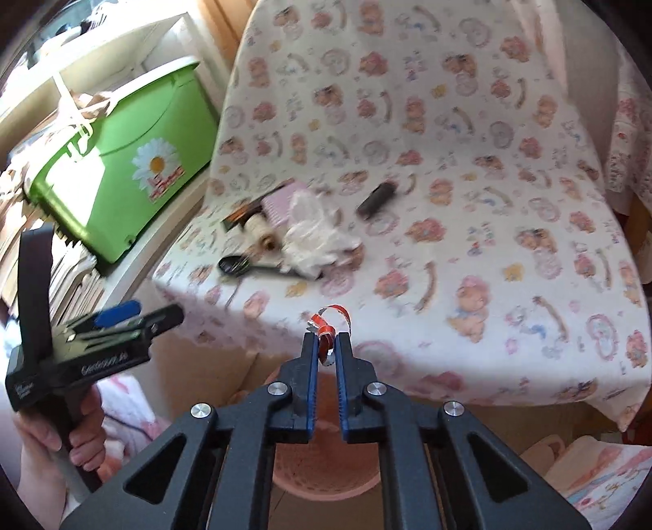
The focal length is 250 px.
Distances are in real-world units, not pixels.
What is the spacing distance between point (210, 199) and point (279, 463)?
460 mm

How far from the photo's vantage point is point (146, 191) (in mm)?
370

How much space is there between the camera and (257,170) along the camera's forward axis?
1.187ft

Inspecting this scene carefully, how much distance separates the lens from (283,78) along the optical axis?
0.820 feet

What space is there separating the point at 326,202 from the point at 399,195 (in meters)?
0.08

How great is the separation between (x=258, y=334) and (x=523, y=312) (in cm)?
20.7

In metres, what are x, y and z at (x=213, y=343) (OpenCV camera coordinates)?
(-0.202, 0.122, 0.406)

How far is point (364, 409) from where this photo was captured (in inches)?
2.84

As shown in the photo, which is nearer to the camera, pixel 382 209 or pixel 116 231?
pixel 382 209

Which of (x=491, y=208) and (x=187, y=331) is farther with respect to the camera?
(x=187, y=331)

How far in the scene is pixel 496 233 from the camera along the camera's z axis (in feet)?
0.54

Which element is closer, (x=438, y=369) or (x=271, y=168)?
(x=438, y=369)

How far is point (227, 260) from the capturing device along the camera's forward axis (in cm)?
23.9

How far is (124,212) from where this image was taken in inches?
13.28

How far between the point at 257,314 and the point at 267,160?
25.9 cm

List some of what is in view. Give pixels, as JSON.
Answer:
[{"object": "curled red-and-silver foil wrapper", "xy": [328, 326]}]

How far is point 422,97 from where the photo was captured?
21.6cm

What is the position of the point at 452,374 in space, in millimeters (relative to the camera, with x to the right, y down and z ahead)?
(73, 57, 123)
